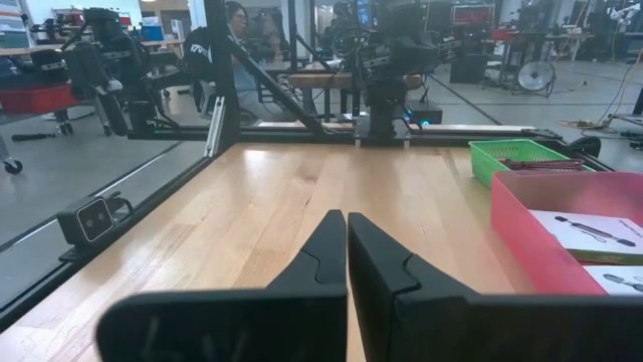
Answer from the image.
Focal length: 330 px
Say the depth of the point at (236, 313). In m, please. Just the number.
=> 0.035
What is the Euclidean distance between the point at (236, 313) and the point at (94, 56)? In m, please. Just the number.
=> 0.735
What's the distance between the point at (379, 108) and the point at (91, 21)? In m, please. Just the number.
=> 0.599
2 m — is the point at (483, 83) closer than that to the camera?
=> No.
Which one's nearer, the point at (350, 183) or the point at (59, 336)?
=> point at (59, 336)
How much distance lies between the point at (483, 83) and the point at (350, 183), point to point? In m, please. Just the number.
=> 4.789
